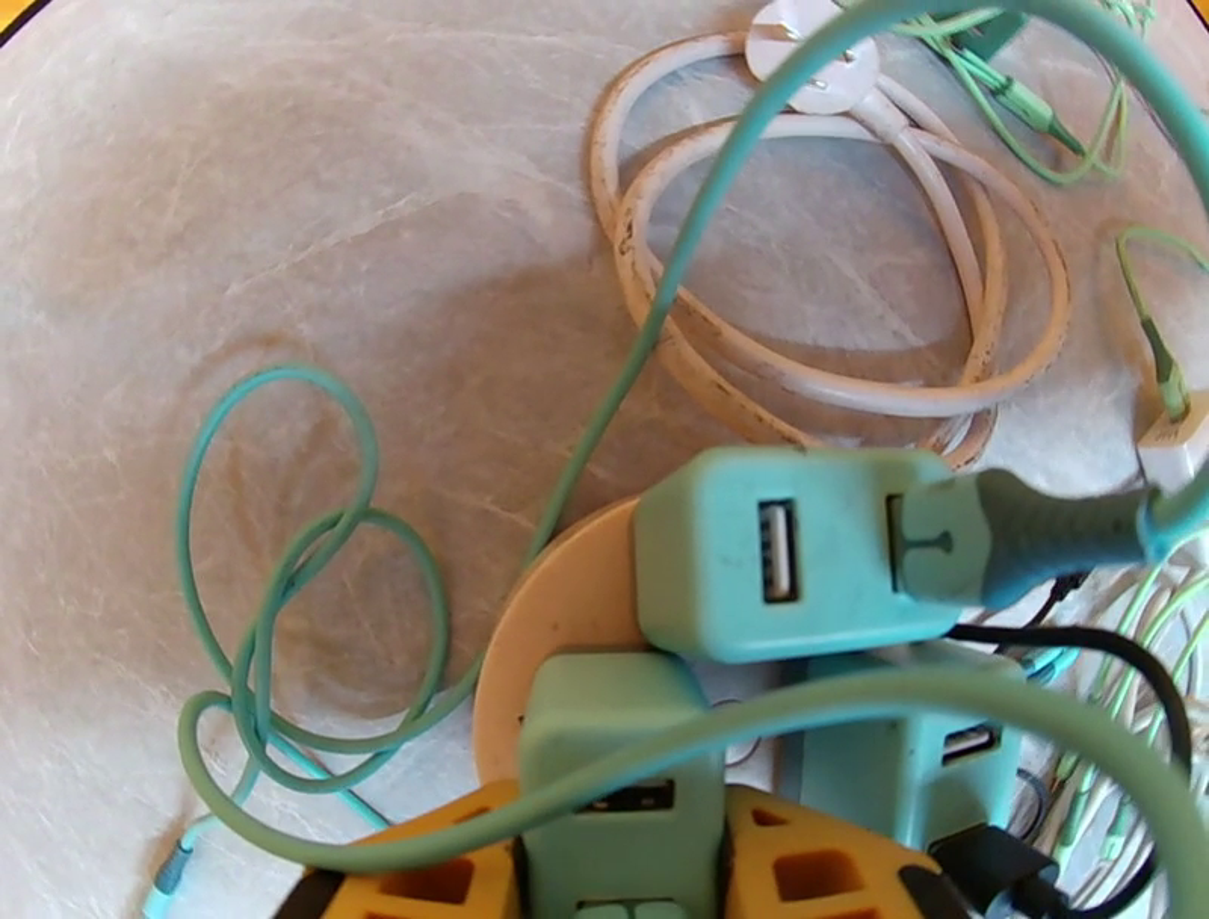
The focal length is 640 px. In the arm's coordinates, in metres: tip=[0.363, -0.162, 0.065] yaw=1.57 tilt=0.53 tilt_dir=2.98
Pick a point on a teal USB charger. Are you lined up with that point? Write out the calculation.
Teal USB charger: at (623, 850)
Spot straight below the gripper: (628, 796)
Gap right in the image ≈ -0.003 m
Gap up in the image ≈ 0.002 m
Image right, in the arm's axes = (cos(yaw), sin(yaw)) = (cos(1.57), sin(1.57)) = (0.001, 1.000)
Image up, in the arm's axes = (-sin(yaw), cos(yaw)) = (-1.000, 0.001)
Move = gap right × image right + gap up × image up = -0.003 × (0.001, 1.000) + 0.002 × (-1.000, 0.001) = (-0.002, -0.003) m
Target = tip + move = (0.363, -0.162) + (-0.002, -0.003) = (0.361, -0.165) m
Length of the move = √((-0.002)² + (-0.003)²) = 0.004 m
Lined up (within 0.02 m)? 0.004 < 0.02, so yes
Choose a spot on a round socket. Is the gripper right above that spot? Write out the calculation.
Round socket: at (552, 606)
Spot straight below the gripper: (628, 796)
Gap right in the image ≈ -0.011 m
Gap up in the image ≈ 0.029 m
Image right, in the arm's axes = (cos(yaw), sin(yaw)) = (cos(1.57), sin(1.57)) = (0.001, 1.000)
Image up, in the arm's axes = (-sin(yaw), cos(yaw)) = (-1.000, 0.001)
Move = gap right × image right + gap up × image up = -0.011 × (0.001, 1.000) + 0.029 × (-1.000, 0.001) = (-0.029, -0.011) m
Target = tip + move = (0.363, -0.162) + (-0.029, -0.011) = (0.334, -0.173) m
Length of the move = √((-0.029)² + (-0.011)²) = 0.031 m
Lined up (within 0.02 m)? 0.031 ≥ 0.02, so no
